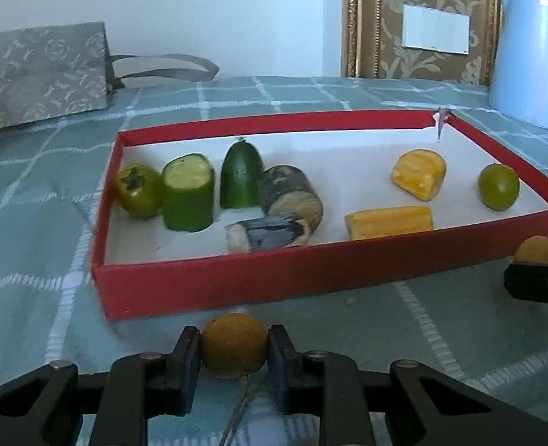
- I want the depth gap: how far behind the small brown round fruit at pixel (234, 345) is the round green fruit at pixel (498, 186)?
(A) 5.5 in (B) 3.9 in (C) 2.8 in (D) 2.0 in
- A
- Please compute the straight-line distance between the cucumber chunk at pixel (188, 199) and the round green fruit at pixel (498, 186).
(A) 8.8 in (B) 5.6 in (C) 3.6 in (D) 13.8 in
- A
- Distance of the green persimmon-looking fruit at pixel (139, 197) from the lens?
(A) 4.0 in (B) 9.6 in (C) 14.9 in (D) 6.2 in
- B
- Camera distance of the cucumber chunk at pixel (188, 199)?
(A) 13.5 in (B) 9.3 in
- B
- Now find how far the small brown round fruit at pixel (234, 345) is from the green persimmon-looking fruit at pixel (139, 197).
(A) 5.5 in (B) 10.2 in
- A
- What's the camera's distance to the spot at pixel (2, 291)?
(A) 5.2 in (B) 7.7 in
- B
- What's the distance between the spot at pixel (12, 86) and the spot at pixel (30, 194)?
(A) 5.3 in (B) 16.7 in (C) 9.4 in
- C
